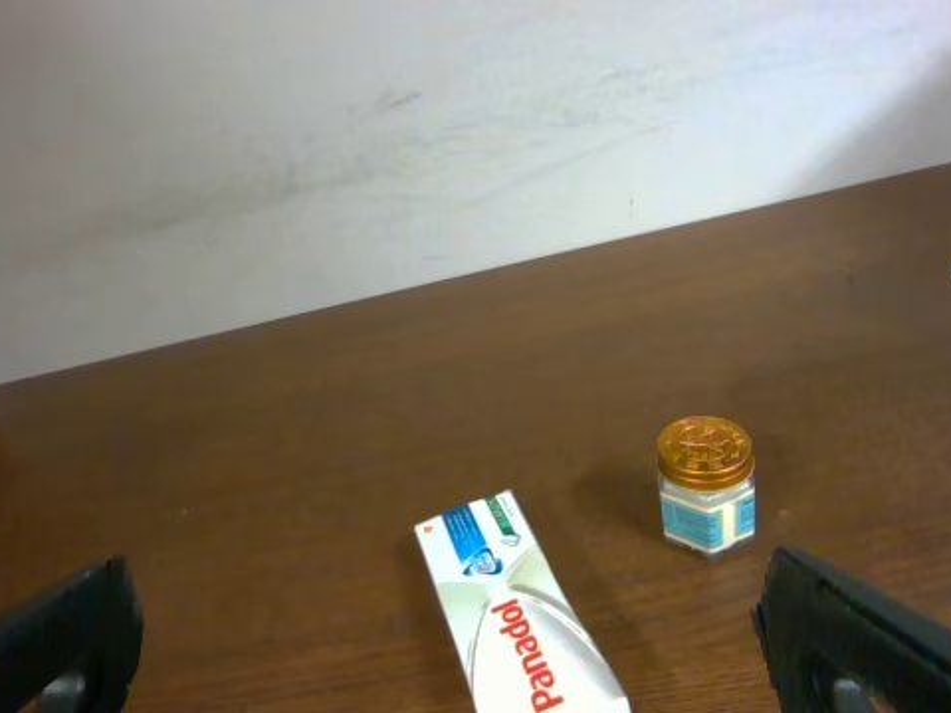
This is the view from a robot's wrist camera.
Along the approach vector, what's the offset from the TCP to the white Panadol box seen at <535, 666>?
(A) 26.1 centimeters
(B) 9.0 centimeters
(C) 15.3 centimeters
B

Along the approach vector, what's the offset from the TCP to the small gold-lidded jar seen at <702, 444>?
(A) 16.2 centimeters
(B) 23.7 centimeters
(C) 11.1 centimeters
A

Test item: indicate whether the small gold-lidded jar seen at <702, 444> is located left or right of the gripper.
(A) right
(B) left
A

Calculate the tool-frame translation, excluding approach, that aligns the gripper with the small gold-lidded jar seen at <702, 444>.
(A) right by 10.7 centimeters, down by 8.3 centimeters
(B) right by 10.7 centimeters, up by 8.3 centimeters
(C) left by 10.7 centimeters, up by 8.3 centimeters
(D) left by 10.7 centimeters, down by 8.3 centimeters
A

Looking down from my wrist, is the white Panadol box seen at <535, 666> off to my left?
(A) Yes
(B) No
B

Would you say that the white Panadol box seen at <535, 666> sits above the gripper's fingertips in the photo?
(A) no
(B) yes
A

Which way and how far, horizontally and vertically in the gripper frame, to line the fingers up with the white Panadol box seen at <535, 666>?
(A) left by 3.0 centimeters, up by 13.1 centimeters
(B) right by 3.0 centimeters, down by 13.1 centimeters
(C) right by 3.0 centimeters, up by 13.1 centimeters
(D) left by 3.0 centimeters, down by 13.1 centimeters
B

